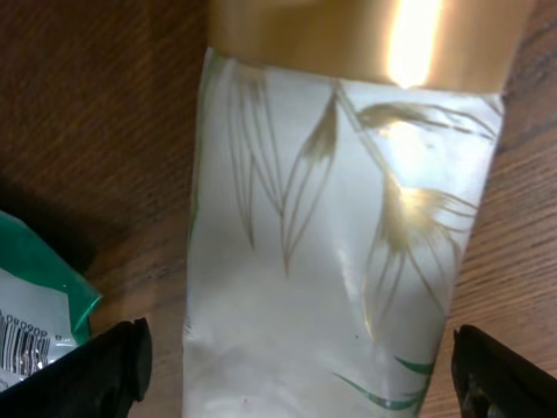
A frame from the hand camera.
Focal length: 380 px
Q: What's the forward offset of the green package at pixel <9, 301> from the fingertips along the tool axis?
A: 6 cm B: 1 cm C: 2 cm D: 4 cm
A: D
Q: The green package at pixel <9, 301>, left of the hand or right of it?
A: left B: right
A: A
